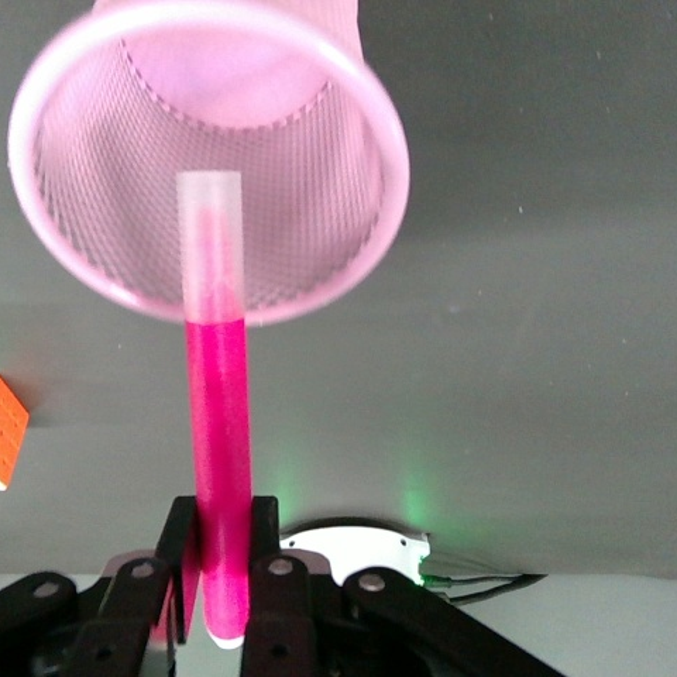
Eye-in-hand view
| depth of the pink marker (centimeters) | 12 |
